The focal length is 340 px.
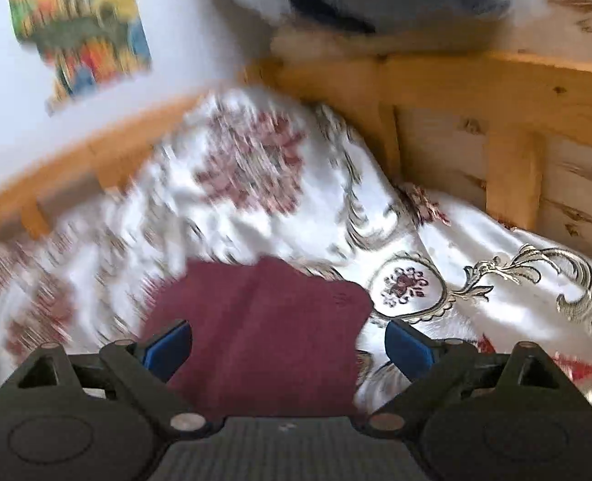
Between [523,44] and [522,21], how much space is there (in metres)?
0.019

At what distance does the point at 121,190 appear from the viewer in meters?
0.556

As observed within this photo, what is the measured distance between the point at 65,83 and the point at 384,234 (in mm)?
651

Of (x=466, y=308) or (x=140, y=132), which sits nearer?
(x=466, y=308)

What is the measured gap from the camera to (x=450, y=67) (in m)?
0.233

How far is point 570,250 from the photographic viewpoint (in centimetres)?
20.7

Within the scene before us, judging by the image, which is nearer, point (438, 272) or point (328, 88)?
point (438, 272)

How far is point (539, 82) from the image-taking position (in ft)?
0.544

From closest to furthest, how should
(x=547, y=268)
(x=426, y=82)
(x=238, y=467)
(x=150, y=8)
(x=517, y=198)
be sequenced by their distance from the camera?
(x=238, y=467) < (x=547, y=268) < (x=517, y=198) < (x=426, y=82) < (x=150, y=8)

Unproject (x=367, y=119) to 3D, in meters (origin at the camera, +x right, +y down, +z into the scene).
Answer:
(0.086, -0.145, 0.383)

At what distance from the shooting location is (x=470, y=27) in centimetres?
20.8

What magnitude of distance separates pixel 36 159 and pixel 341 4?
2.125 ft

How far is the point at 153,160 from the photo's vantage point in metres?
0.509

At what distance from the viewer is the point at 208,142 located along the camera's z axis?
445 millimetres

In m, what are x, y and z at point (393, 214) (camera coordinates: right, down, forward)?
(0.088, -0.024, 0.300)

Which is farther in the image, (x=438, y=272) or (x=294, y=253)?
(x=294, y=253)

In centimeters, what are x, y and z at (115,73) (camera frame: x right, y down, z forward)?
(-35.4, -33.1, 54.4)

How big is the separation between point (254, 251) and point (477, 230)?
0.221 m

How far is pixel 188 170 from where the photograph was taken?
1.425ft

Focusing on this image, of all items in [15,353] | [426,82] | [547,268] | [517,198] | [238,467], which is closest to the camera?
[238,467]

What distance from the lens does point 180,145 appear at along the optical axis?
479 mm

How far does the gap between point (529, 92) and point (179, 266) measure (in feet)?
1.249

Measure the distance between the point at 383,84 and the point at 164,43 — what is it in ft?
1.577
